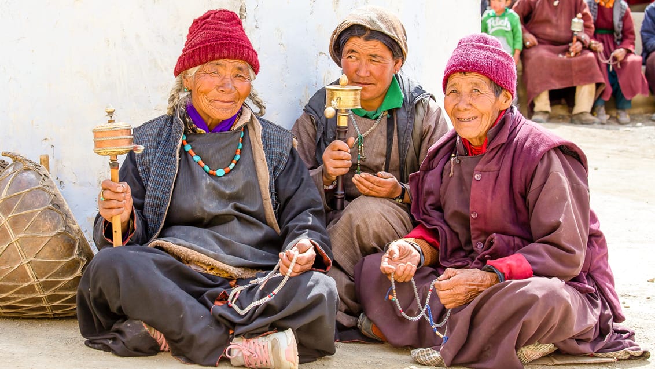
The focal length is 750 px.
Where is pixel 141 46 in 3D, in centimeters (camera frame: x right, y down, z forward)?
(-104, -77, 422)

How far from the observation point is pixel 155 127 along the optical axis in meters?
3.75

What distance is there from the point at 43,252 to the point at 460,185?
208cm

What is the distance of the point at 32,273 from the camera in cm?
364

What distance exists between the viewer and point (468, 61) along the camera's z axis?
3.52 m

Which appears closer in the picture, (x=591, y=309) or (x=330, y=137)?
(x=591, y=309)

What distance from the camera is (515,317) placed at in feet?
10.5

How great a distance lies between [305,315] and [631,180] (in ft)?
18.8

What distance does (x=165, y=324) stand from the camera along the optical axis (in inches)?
127

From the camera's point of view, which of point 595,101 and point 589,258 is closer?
point 589,258

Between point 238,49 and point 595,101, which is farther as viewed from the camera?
point 595,101

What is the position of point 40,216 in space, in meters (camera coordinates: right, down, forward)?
(-1.40, 0.16, 3.69)

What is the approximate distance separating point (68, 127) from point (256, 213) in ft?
4.01

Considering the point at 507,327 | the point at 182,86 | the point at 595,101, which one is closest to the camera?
the point at 507,327

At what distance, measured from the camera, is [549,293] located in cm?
318

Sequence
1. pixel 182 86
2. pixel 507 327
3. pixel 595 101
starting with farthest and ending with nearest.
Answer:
pixel 595 101 → pixel 182 86 → pixel 507 327

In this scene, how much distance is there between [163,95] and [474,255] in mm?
1970

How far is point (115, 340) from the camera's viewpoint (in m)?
3.36

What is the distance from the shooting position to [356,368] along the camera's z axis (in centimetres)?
334

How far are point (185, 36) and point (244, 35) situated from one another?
0.72 metres

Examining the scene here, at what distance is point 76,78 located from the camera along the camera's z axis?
409 centimetres

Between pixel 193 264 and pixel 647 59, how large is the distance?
997 centimetres

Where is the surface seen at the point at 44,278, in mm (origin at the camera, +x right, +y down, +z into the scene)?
(-1379, 456, 3672)
